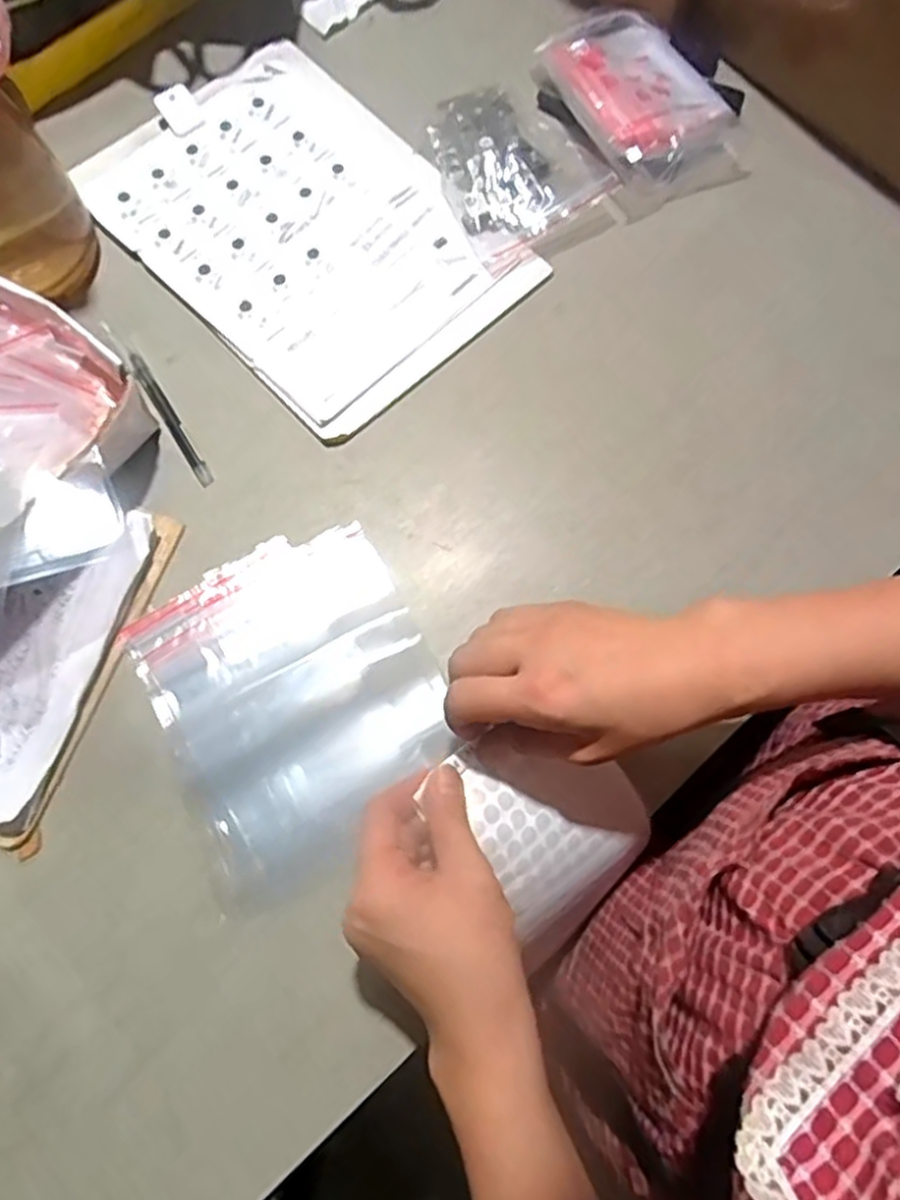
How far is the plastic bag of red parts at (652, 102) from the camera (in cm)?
60.8
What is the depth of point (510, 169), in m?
0.57
